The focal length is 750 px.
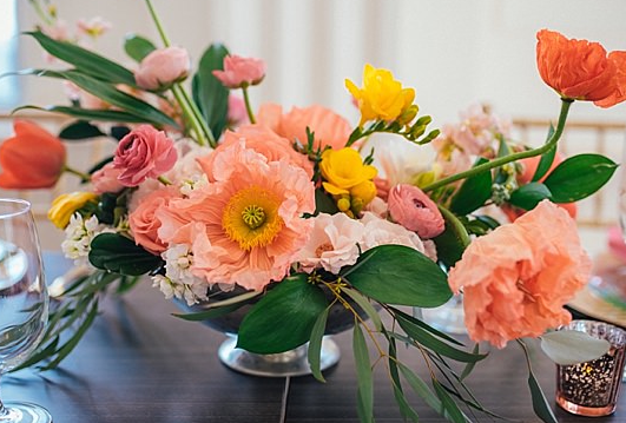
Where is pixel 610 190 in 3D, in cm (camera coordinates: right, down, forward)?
(93, -7, 235)

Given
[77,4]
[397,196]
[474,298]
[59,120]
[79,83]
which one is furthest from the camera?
[77,4]

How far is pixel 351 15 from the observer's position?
213cm

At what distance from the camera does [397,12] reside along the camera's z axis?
213 cm

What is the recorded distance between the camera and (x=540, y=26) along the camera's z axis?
7.71 feet

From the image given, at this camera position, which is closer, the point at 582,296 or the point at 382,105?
the point at 382,105

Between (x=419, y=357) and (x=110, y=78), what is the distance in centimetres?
49

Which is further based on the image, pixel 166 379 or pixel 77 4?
pixel 77 4

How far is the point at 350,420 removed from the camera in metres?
0.73

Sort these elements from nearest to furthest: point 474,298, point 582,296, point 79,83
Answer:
point 474,298, point 79,83, point 582,296

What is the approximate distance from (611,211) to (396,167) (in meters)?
1.89

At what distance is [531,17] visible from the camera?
2.33 m

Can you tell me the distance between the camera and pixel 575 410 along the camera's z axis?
2.45 ft

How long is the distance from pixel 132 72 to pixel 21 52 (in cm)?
165

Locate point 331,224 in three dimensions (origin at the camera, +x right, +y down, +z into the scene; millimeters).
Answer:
(16, 11, 645)

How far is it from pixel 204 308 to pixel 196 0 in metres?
1.67

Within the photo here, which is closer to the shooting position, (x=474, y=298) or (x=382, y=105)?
(x=474, y=298)

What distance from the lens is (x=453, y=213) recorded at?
773 millimetres

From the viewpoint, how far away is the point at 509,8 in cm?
233

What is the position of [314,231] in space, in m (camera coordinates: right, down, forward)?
(0.00, 0.02, 0.66)

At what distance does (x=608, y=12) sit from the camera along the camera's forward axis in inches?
90.9

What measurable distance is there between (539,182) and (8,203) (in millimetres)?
533

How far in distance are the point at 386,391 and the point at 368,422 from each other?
24 centimetres
